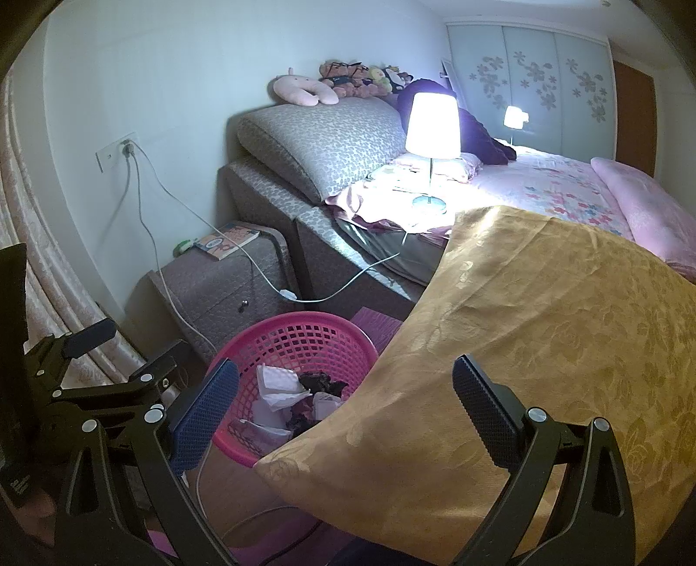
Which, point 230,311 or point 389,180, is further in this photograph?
point 389,180

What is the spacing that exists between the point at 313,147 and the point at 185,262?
2.062 feet

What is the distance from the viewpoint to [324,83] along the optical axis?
3.582ft

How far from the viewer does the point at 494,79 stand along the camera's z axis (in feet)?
7.210

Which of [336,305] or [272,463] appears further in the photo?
[336,305]

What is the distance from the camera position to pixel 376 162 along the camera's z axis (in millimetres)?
1063

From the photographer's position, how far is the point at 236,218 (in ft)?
3.595

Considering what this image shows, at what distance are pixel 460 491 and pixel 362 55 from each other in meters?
2.083

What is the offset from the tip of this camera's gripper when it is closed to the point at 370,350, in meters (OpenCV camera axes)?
(0.025, 0.033, 0.157)

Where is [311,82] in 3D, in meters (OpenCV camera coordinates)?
(-0.169, -1.004, 1.039)

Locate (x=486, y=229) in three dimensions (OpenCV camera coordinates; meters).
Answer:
(0.202, -0.081, 0.344)

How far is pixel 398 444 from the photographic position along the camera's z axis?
0.482 feet

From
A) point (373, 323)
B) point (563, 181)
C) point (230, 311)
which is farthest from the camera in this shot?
point (563, 181)

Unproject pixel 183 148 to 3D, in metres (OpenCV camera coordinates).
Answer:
(-0.636, -0.539, 0.807)

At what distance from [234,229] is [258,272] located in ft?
0.869

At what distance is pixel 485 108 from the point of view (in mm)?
2508

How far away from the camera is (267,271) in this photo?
889 millimetres

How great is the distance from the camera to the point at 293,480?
150mm

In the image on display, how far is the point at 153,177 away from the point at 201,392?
1.051 m

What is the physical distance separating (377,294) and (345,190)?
385mm

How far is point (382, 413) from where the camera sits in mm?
168

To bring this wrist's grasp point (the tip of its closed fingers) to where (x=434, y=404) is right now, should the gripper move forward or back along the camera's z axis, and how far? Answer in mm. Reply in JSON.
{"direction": "forward", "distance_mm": 35}

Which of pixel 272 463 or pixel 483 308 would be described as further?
pixel 483 308

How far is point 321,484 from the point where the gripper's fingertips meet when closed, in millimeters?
97

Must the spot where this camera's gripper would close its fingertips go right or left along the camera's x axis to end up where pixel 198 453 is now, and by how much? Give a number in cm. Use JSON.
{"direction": "left", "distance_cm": 5.1}

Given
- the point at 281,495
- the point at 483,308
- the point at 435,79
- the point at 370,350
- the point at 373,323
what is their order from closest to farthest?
1. the point at 281,495
2. the point at 483,308
3. the point at 370,350
4. the point at 373,323
5. the point at 435,79

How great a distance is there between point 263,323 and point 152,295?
0.856m
